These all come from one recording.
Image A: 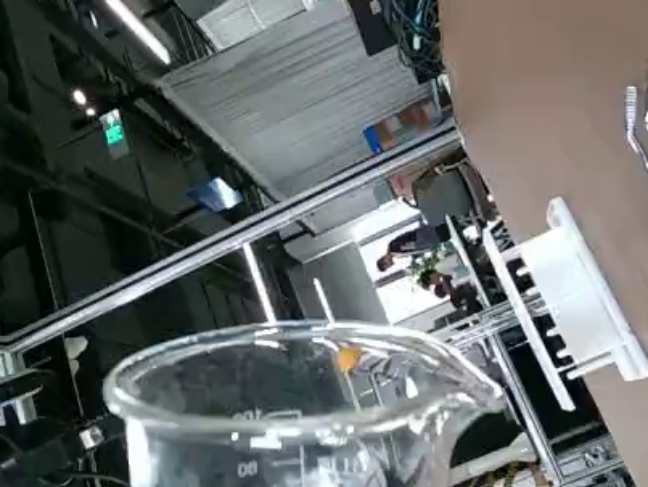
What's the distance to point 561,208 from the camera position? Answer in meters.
0.695 m.

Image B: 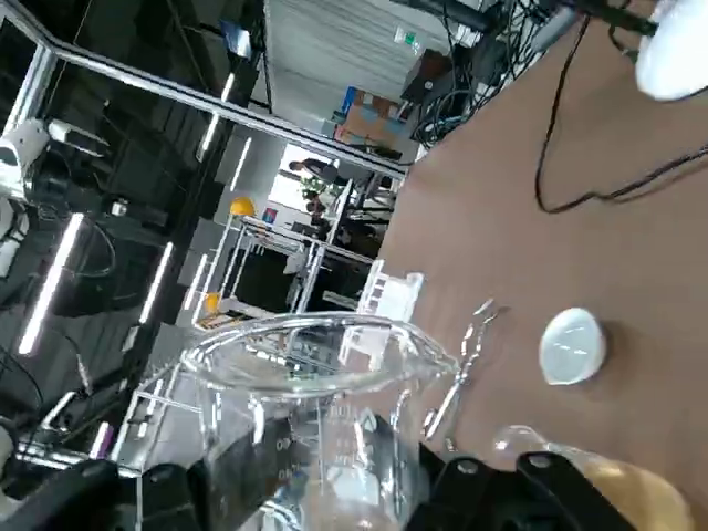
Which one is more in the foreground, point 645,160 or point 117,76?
Point 645,160.

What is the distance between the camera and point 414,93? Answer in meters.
1.286 m.

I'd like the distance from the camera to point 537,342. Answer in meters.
0.444 m.

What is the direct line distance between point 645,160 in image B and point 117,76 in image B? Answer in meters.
1.392 m.

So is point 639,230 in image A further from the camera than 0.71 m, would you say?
No.

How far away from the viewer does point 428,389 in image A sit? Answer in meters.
0.121 m.

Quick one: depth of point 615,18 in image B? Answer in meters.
0.374 m.

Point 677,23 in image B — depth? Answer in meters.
0.345 m.

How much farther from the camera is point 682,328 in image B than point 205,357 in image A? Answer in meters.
0.136 m.

